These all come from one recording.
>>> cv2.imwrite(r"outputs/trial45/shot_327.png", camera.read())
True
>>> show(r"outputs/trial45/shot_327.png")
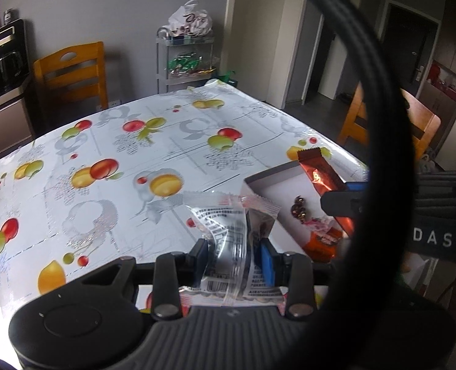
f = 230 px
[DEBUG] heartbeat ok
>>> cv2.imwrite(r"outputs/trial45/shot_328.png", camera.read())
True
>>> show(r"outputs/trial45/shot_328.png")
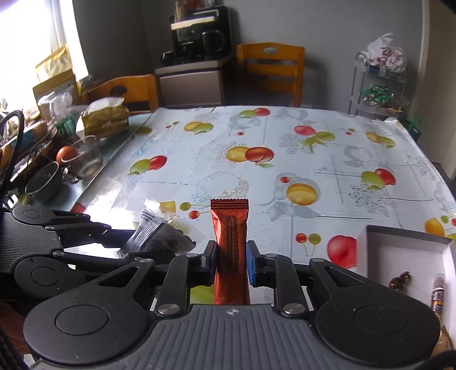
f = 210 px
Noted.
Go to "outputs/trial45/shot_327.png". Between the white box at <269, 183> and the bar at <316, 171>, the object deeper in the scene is the white box.
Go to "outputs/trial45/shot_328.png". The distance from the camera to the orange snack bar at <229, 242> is 14.4 cm.
